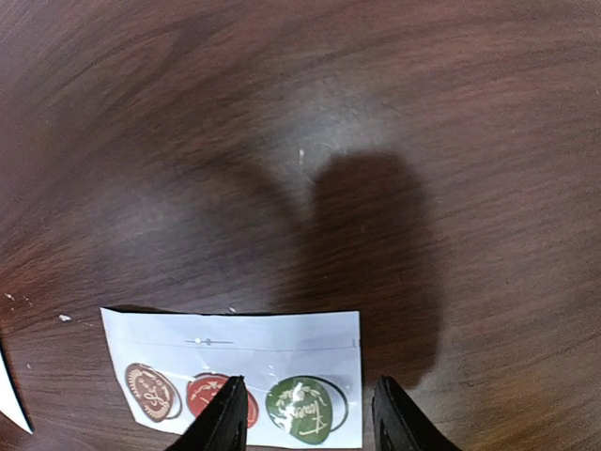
The point at column 41, row 211 appears at a camera distance of 12.4 cm.
Along the camera's viewing axis, the point at column 174, row 425 is 12.6 cm out.
Along the camera's viewing axis, the point at column 294, row 108 is 10.3 cm out.
From the lens, the point at column 402, row 382 is about 10.8 cm away.
